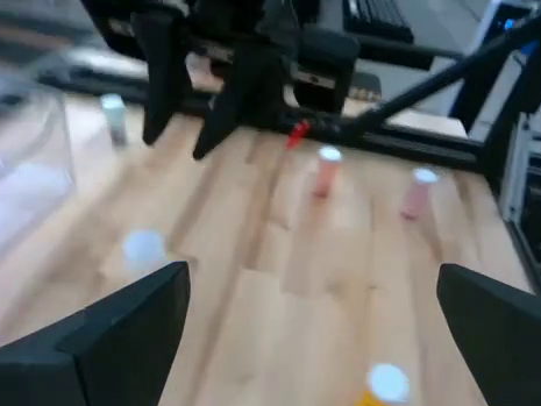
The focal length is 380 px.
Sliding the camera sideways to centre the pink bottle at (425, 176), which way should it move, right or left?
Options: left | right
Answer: right
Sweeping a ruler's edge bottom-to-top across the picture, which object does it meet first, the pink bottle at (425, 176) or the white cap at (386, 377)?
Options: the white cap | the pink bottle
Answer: the white cap
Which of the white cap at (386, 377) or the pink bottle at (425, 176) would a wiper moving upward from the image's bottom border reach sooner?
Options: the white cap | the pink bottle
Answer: the white cap
